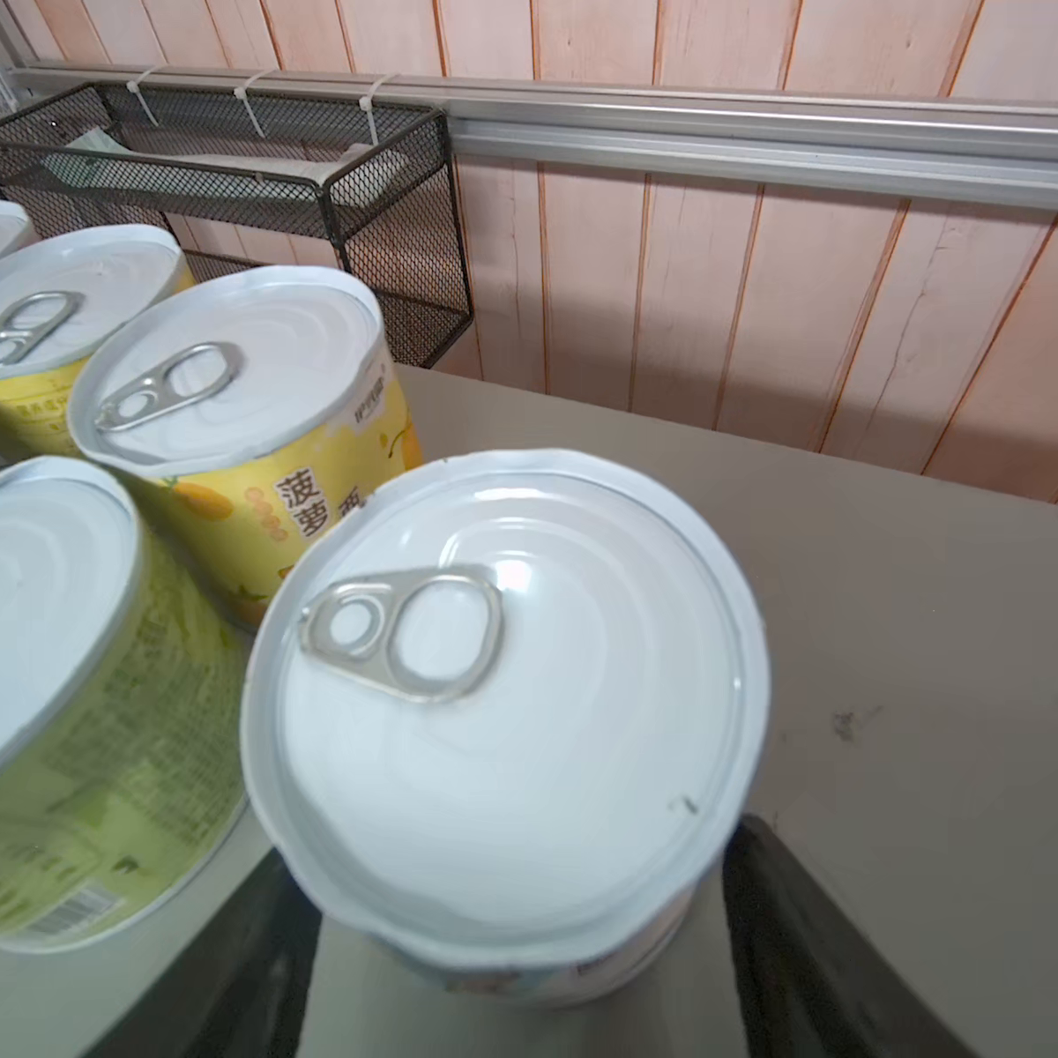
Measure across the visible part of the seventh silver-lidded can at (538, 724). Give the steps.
Real span ≈ 6.9 cm
Endpoints: (284, 590), (734, 828)
Span in pixels = sqrt((734 - 284)^2 + (828 - 590)^2) = 509 px
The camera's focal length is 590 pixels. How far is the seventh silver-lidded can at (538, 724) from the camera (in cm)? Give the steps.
Distance = focal length * real span / span in pixels = 590 * 6.9 / 509 = 8.0 cm
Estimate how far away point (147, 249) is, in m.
0.188
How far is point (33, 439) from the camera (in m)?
0.164
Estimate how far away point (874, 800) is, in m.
0.123
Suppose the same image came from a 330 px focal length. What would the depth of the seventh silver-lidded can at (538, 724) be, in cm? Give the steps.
Distance = focal length * real span / span in pixels = 330 * 6.9 / 509 = 4.5 cm
